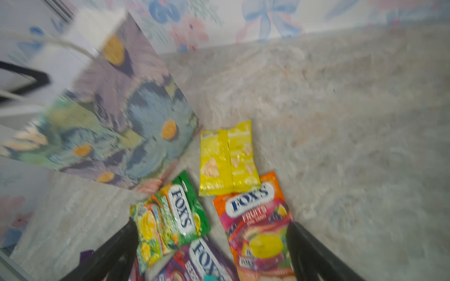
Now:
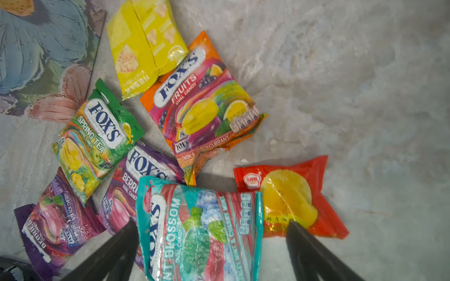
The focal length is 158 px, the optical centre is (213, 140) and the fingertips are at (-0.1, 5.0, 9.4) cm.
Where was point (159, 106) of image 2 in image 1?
[230, 215]
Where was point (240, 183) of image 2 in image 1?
out of view
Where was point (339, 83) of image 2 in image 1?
[378, 256]
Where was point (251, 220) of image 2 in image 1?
out of view
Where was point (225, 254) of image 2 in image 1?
out of view
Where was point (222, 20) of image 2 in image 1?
[287, 167]
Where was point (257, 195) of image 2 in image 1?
out of view
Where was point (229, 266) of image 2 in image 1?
out of view
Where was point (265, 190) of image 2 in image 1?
out of view
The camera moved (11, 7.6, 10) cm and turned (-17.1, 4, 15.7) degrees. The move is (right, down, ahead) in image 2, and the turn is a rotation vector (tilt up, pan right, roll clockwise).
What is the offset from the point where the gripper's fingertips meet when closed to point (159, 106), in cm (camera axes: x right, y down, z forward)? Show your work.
Match in image 1: (230, 215)
Lens distortion: small
Without the rotation = (230, 215) rotated by (17.1, -4, -15.7) degrees = (230, 158)
Disparity in x = 230 - 159 = 71 px
Pixels from centre = 230 - 213 = 17 px
Depth = (focal length · move right - pixels from centre · move ahead) / disparity = (158 · 11 - 17 · 10) / 71 = (1738 - 170) / 71 = 1568 / 71 = 22.1 cm
Right of the camera ≈ -7.4 cm
Down from the camera ≈ -4.5 cm
From the fingertips = (right, down, depth) - fingertips = (-7.4, -4.5, 22.1) - (-0.1, 5.0, 9.4) = (-7.3, -9.5, 12.7) cm
Between the fingers? no
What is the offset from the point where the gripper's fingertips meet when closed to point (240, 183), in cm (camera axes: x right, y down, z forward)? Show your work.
Match in image 1: out of view, so can't triangulate
Depth ≈ 20.2 cm
Right of the camera ≈ 3.4 cm
Down from the camera ≈ 5.2 cm
From the fingertips = (right, down, depth) - fingertips = (3.4, 5.2, 20.2) - (-0.1, 5.0, 9.4) = (3.5, 0.2, 10.8) cm
Between the fingers? no
